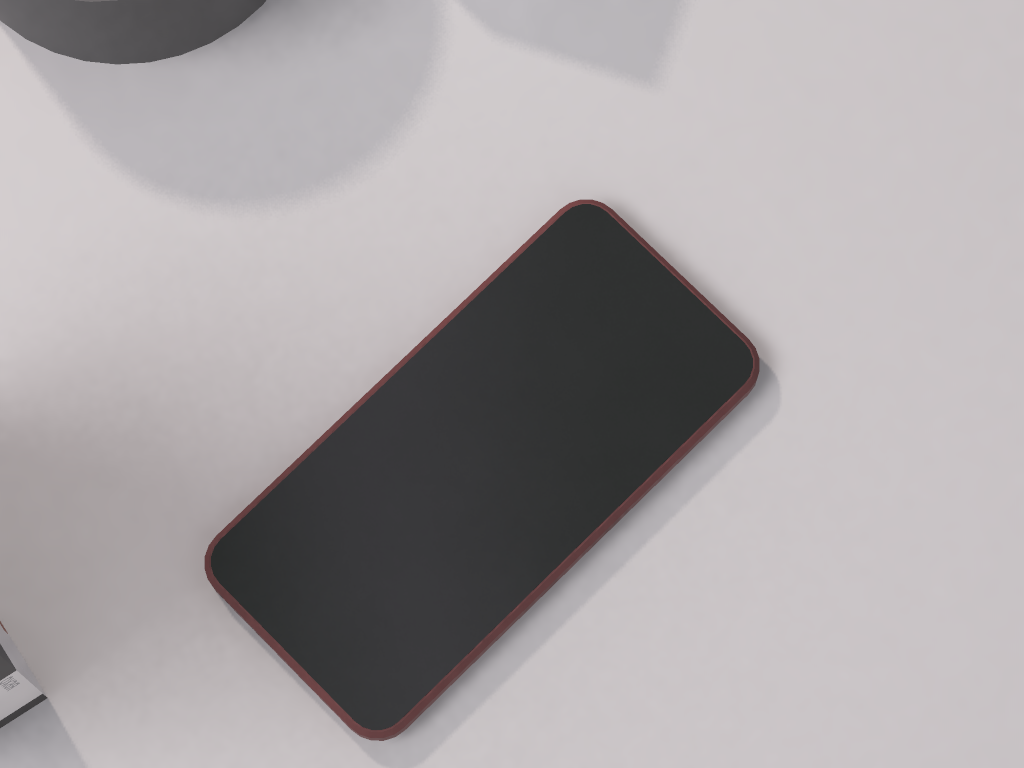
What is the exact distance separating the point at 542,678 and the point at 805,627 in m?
0.074

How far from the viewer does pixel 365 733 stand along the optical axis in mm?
805

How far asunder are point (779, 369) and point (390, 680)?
0.140 metres

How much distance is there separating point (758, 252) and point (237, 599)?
17.7cm

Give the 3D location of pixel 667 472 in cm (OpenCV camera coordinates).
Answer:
(4.3, 2.5, 82.6)

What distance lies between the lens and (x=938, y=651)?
0.815m

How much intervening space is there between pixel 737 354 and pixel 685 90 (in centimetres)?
8.3

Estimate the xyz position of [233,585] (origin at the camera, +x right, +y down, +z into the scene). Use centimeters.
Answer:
(-7.6, 5.5, 81.5)

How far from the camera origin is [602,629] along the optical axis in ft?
2.685

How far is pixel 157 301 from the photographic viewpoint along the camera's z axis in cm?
84.5

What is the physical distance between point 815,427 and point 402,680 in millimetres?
136

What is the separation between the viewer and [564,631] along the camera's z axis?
2.685ft

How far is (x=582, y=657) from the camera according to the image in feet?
2.678

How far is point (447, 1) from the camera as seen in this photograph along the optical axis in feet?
2.842

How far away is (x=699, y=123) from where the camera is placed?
0.855 m

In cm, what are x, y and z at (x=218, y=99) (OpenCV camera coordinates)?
(-8.5, -8.2, 86.0)

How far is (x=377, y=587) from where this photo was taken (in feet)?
2.671

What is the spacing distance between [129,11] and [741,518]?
22.1cm
